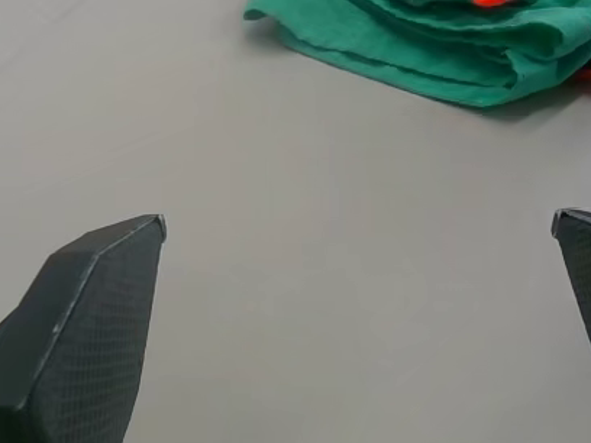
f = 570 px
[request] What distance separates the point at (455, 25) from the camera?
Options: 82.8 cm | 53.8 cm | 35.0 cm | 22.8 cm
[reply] 35.0 cm
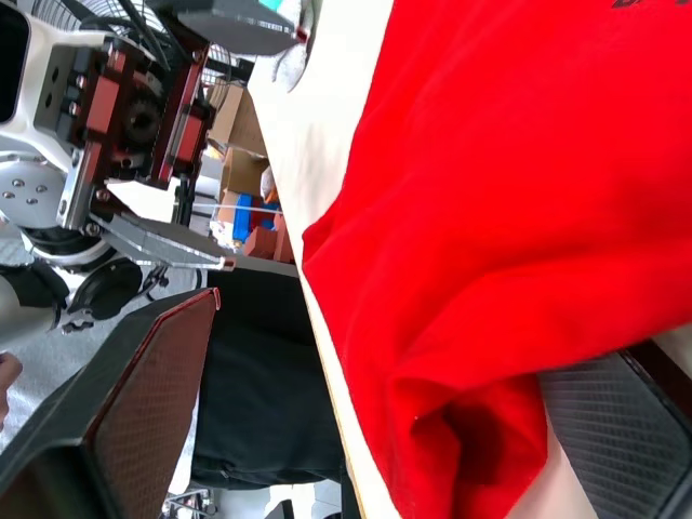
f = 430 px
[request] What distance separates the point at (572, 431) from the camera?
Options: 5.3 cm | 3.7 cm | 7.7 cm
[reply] 7.7 cm
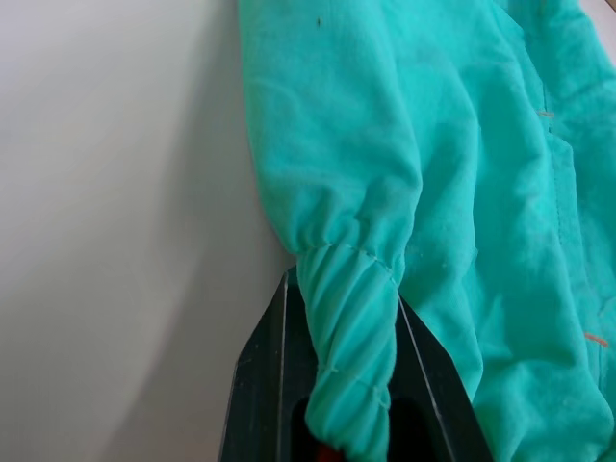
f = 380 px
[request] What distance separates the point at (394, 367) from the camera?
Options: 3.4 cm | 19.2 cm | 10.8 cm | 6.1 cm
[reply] 6.1 cm
